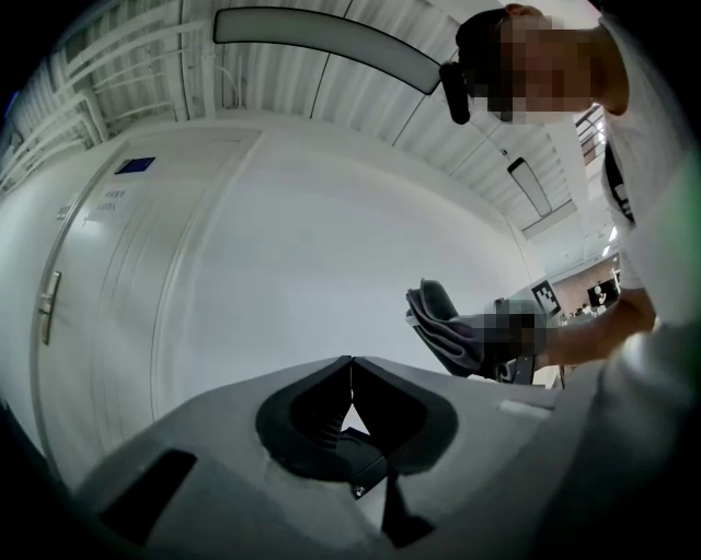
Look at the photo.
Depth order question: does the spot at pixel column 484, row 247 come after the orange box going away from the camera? not in view
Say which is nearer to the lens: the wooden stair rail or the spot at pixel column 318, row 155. no wooden stair rail visible
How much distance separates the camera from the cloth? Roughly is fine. about 18 cm
